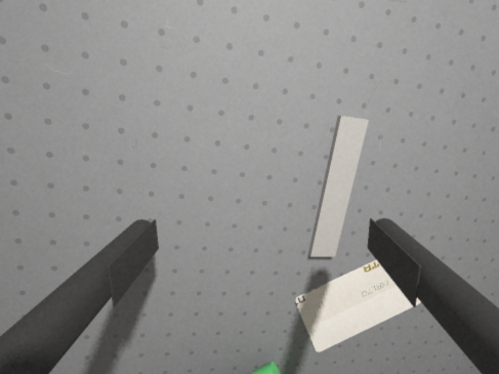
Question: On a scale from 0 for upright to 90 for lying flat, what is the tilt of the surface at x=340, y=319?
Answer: 90 degrees

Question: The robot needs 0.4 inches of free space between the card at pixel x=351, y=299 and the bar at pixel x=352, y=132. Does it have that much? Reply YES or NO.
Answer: YES

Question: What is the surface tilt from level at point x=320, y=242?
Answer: 1 degree

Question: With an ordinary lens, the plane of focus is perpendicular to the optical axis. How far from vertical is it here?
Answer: 69 degrees

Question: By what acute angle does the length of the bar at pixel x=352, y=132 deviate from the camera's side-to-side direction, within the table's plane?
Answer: 82 degrees

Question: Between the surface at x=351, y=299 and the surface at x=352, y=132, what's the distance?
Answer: 4.6 inches

